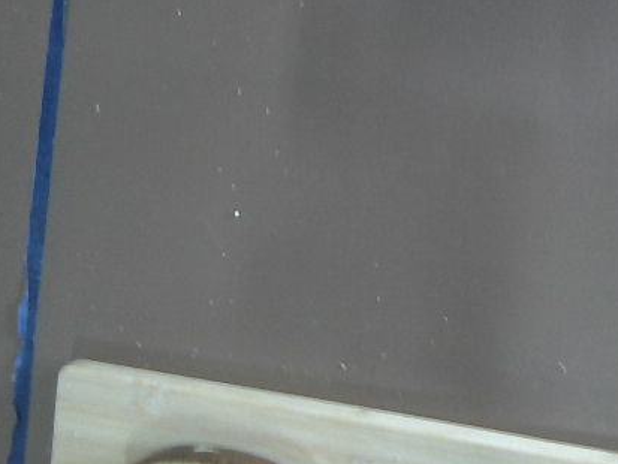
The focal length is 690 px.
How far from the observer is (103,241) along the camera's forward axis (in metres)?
0.377

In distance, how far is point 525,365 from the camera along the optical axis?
32.8 cm

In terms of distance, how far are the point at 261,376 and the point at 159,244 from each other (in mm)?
86

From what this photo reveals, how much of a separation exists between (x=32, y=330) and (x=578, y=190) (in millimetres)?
294

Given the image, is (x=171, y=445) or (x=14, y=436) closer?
(x=171, y=445)

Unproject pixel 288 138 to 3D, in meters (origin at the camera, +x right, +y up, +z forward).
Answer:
(-0.010, 0.047, 0.345)

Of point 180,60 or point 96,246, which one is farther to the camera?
point 96,246

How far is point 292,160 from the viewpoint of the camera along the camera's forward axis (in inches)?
13.61

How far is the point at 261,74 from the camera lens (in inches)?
13.57

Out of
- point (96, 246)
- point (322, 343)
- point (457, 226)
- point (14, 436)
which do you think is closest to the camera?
point (457, 226)

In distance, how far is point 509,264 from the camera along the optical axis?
324 millimetres

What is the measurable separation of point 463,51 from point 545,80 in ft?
0.134

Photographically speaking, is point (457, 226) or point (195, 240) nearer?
point (457, 226)

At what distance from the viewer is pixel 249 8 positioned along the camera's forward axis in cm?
34.2

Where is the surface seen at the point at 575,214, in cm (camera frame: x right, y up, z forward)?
(12.4, 0.8, 31.4)

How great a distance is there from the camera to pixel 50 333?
39.1 cm

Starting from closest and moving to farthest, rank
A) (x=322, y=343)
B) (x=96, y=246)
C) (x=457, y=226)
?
1. (x=457, y=226)
2. (x=322, y=343)
3. (x=96, y=246)

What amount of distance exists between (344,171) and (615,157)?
0.128 metres

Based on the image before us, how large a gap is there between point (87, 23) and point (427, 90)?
0.180 m

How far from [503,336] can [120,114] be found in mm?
224

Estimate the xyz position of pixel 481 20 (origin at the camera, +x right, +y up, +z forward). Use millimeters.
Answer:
(81, 100, 314)

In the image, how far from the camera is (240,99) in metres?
0.349

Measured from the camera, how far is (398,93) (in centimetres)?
32.8
